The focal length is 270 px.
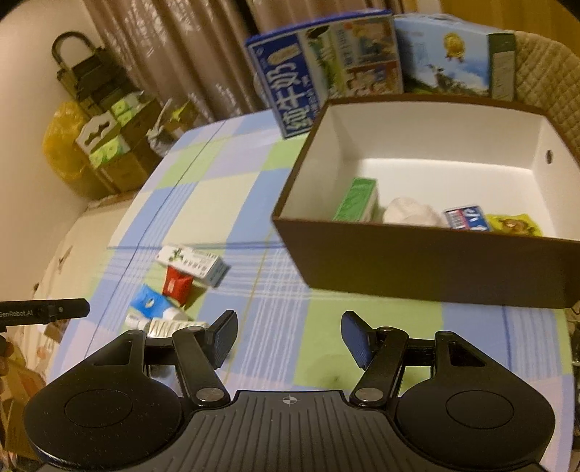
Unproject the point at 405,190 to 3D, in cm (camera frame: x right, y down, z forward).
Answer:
(16.5, -8.7, 35.6)

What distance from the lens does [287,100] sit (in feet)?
1.527

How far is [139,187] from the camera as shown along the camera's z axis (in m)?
1.257

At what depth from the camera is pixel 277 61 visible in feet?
1.314

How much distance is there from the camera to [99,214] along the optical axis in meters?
1.304

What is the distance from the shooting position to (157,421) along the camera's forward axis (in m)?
0.044

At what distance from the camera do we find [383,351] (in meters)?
0.078

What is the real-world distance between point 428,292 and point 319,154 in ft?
0.687

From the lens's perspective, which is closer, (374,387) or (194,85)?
(374,387)

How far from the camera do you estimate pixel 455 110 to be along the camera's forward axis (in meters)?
0.287

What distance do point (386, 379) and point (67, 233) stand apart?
6.483 feet

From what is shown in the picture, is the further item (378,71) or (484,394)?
(378,71)

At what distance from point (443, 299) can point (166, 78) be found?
1960 millimetres

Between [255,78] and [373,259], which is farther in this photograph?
[255,78]

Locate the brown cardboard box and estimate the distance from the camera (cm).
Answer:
[428, 269], 21.1 cm

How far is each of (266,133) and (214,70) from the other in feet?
4.089

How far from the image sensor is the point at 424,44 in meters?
0.352

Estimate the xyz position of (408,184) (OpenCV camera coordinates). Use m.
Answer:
(0.172, -0.096, 0.359)
